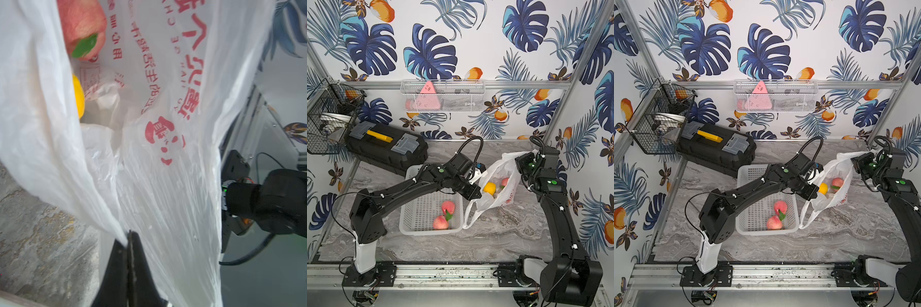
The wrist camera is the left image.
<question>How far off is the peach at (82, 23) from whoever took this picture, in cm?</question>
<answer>roughly 14.1 cm</answer>
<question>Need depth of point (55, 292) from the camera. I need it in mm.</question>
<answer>roughly 206 mm</answer>
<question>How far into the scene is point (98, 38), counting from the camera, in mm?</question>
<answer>roughly 154 mm</answer>
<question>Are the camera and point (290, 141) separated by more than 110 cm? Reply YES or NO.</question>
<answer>NO</answer>
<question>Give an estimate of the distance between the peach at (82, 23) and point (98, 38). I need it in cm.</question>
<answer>roughly 1.8 cm</answer>
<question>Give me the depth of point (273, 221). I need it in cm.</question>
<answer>roughly 30.2 cm</answer>
